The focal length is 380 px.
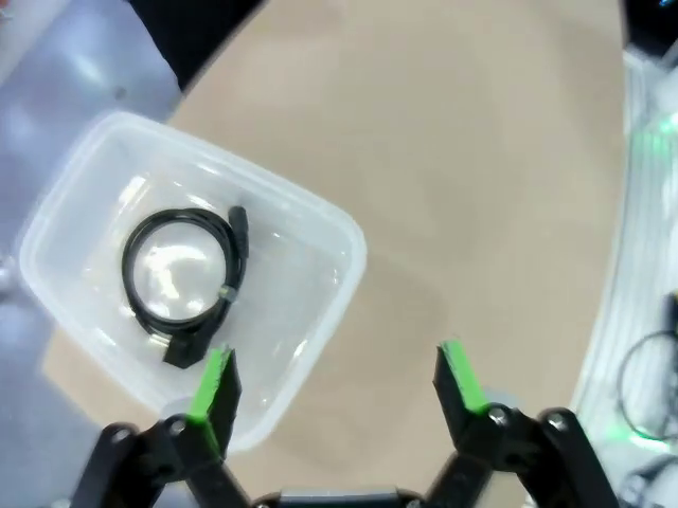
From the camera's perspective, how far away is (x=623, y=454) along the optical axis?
39.6cm

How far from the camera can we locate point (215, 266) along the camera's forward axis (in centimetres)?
40.4

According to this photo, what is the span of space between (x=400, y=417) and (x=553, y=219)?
0.284 metres

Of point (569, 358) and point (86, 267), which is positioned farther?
point (86, 267)

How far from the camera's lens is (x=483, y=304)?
38.2 cm

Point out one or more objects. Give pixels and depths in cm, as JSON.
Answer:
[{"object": "stored coil", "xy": [128, 270], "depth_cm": 38.4}]

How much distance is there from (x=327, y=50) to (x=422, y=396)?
46.1 cm

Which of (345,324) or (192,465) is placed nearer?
(192,465)

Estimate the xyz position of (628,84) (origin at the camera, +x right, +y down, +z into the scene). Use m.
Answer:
(0.663, -0.403, 0.629)

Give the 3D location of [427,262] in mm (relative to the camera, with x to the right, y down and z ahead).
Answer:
(94, 2, 398)

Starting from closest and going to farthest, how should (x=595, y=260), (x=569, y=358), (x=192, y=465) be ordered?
(x=192, y=465)
(x=569, y=358)
(x=595, y=260)

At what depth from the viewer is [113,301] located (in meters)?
0.397

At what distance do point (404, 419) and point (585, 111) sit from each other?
481mm

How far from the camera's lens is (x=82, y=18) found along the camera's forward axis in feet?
6.181

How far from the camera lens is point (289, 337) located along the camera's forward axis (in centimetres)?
38.1

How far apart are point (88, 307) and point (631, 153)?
0.942 metres

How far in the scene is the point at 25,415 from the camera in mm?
1241

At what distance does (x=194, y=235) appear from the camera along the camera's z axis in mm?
415
